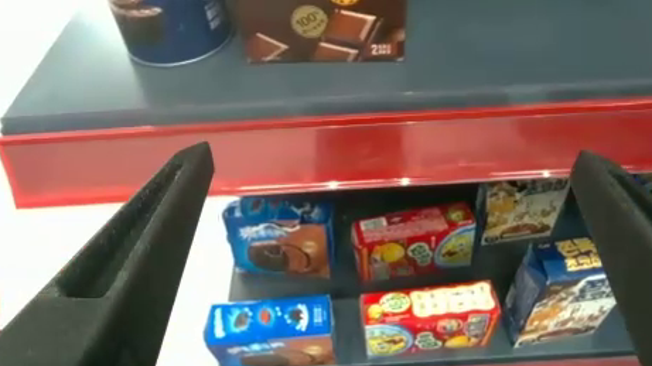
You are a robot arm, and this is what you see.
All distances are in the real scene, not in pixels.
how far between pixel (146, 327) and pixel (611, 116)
approximately 23.6 centimeters
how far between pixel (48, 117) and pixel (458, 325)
approximately 41.3 centimeters
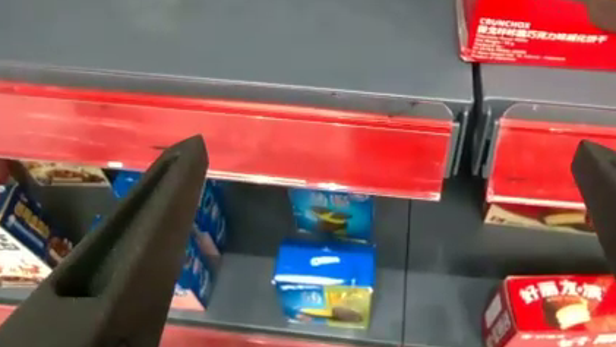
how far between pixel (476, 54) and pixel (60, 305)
approximately 19.4 centimeters
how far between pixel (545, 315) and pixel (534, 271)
approximately 14.2 centimeters
